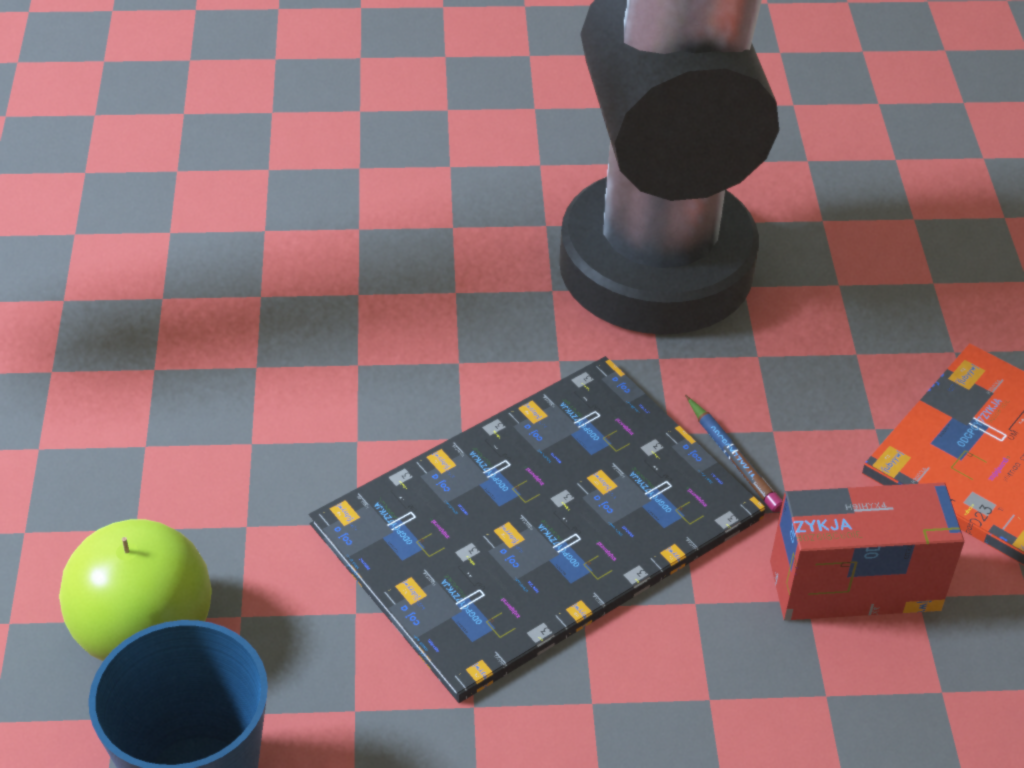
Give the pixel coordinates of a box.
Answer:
[865, 550]

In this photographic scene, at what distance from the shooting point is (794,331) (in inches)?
42.76

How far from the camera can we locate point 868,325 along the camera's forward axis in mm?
1091

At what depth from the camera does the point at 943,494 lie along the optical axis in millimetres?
922

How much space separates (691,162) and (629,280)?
0.098m

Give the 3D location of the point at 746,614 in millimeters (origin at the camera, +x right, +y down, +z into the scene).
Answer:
(124, 121, 942)

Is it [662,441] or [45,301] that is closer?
[662,441]

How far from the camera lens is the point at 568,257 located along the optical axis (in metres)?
1.083

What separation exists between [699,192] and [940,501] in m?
0.223

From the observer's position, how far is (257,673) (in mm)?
817

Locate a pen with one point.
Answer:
(737, 457)

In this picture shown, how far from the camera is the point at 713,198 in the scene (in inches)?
41.14

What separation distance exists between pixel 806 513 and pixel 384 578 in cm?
22.2

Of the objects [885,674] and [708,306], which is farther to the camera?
[708,306]

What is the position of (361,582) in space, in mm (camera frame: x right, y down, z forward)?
(-80, 105, 949)

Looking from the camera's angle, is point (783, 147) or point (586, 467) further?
point (783, 147)

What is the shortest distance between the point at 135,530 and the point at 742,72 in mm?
397

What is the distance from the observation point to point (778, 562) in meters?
0.945

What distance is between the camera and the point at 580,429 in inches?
40.00
